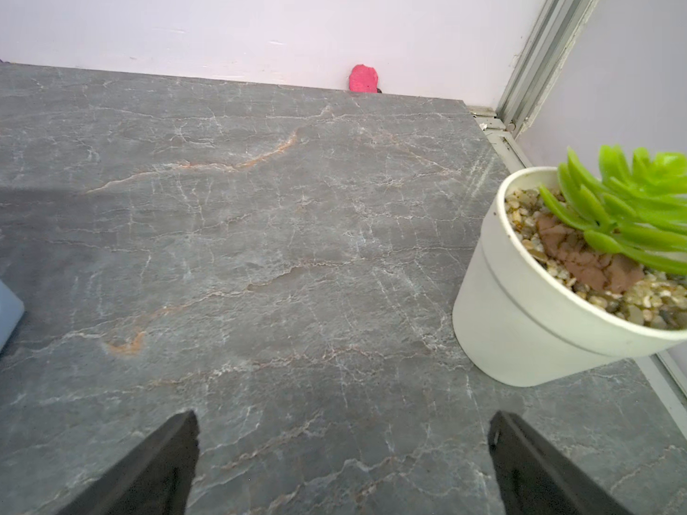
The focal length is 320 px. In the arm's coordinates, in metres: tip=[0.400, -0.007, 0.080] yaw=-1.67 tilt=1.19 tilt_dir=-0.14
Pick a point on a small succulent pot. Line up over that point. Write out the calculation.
Small succulent pot: pixel (571, 304)
Where the gripper would land: (325, 478)
Gap right in the picture: about 0.085 m
Gap up in the picture: about 0.042 m
Picture right, in the arm's axes = (cos(yaw), sin(yaw)) = (cos(-1.67), sin(-1.67)) = (-0.099, -0.995)
Picture up, in the arm's axes = (-sin(yaw), cos(yaw)) = (0.995, -0.099)
Move = gap right * picture right + gap up * picture up = 0.085 * (-0.099, -0.995) + 0.042 * (0.995, -0.099) = (0.033, -0.089) m
Goal = tip + move = (0.400, -0.007) + (0.033, -0.089) = (0.433, -0.096) m
Length of the move = sqrt(0.033^2 + (-0.089)^2) = 0.095 m
Lined up before moving (within 0.02 m)? 0.095 >= 0.02, so no
